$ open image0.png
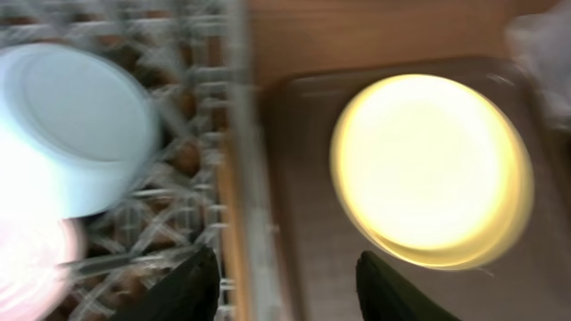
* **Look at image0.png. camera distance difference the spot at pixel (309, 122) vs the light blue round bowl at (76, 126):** 4.8 inches.
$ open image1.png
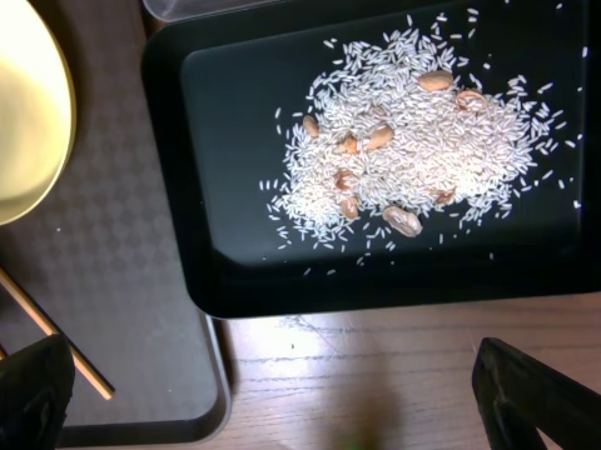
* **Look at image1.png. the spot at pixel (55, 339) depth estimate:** 3.4 inches.
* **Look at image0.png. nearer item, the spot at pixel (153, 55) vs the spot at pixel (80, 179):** The spot at pixel (80, 179).
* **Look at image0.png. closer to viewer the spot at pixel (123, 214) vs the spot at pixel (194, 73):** The spot at pixel (123, 214).
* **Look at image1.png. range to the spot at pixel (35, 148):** 11.2 inches.
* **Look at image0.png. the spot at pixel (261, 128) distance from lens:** 11.3 inches.
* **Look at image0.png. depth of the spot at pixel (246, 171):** 10.4 inches.
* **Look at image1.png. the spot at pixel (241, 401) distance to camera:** 13.3 inches.
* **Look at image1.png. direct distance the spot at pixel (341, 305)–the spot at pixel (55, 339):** 8.0 inches.
